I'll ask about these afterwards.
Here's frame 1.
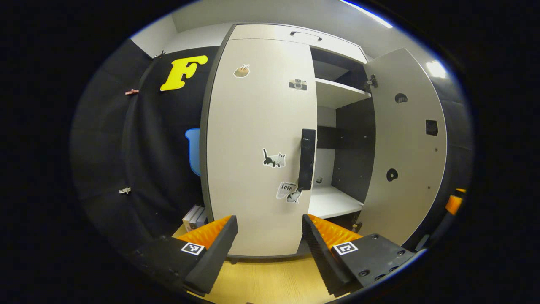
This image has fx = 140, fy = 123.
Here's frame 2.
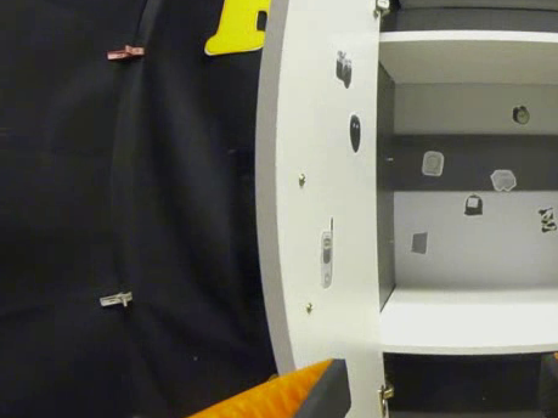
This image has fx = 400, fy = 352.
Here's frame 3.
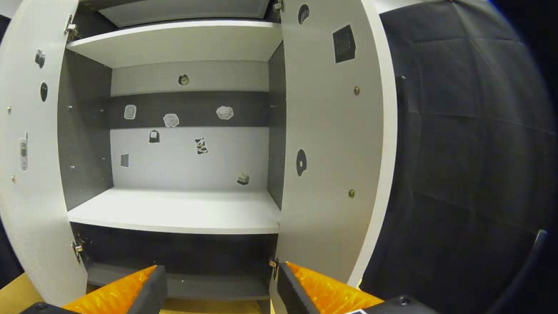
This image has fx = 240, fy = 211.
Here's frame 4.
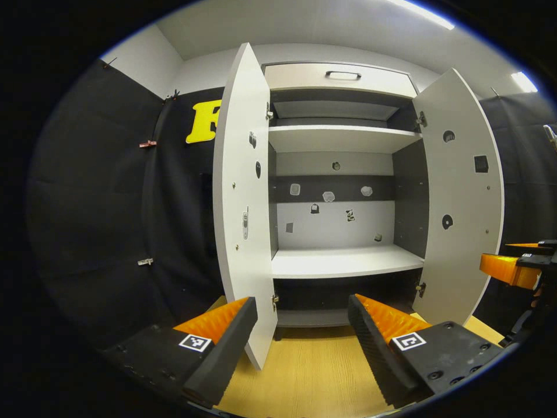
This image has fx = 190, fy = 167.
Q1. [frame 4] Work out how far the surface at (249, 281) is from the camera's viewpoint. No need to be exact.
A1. 33 centimeters

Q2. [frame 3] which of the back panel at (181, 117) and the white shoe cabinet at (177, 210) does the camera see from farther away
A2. The back panel

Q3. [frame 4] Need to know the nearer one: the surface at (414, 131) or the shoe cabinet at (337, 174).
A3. The surface at (414, 131)

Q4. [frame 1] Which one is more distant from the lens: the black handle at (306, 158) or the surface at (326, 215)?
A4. The surface at (326, 215)

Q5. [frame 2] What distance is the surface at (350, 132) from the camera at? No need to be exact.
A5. 37 centimeters

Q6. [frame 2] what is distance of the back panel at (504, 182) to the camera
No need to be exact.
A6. 64 centimeters

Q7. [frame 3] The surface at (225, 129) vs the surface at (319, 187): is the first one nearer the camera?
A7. Nope

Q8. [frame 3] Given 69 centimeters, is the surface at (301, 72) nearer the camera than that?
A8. Yep

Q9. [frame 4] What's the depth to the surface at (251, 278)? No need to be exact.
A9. 33 centimeters

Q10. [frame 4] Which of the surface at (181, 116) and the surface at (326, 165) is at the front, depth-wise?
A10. The surface at (326, 165)

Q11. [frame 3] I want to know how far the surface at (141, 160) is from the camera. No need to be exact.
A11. 59 centimeters

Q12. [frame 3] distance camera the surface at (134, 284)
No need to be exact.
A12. 9 centimeters

